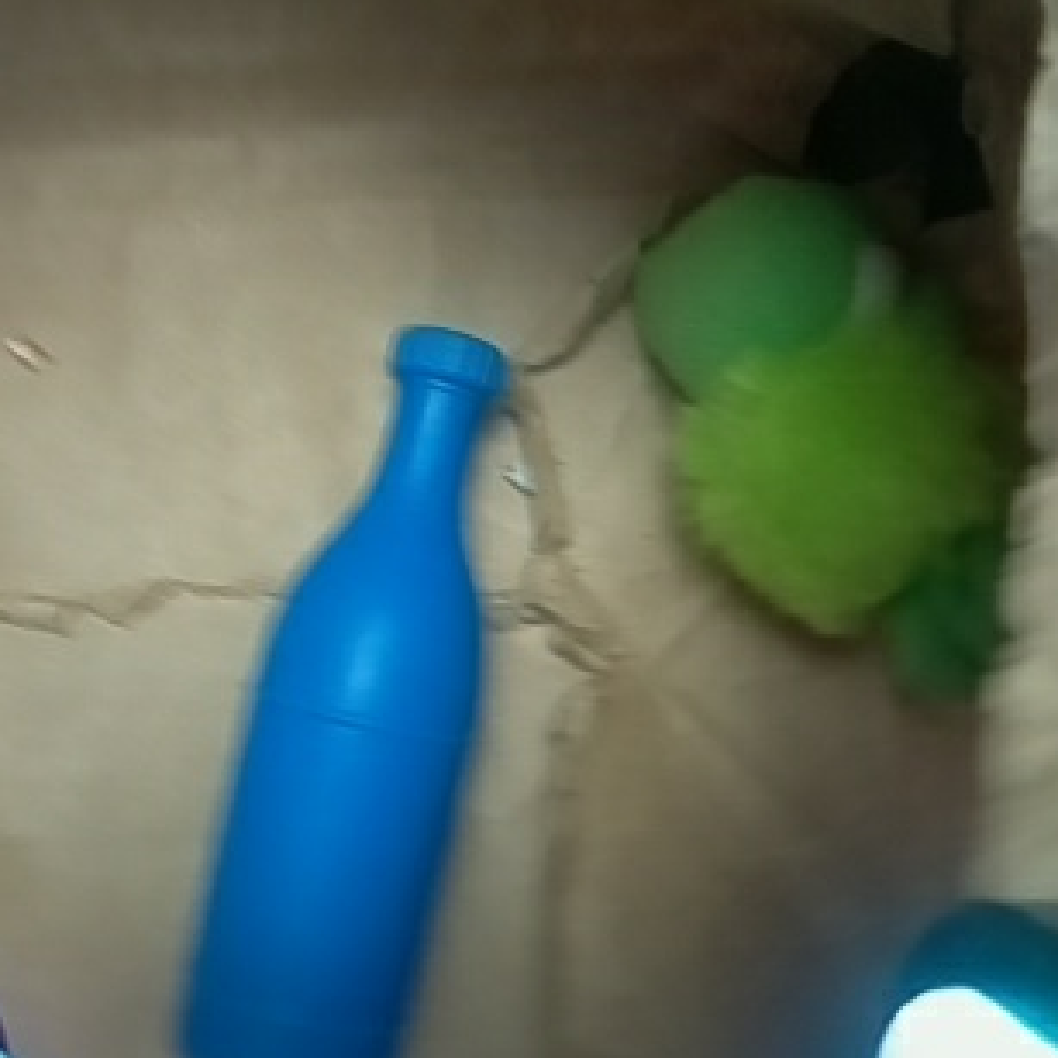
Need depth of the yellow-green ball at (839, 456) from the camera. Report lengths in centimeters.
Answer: 14.3 centimeters.
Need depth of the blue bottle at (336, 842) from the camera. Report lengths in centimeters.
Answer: 15.3 centimeters.
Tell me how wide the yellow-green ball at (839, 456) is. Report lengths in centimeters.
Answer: I'd put it at 4.0 centimeters.
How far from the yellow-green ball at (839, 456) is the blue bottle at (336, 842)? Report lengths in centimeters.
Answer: approx 8.2 centimeters
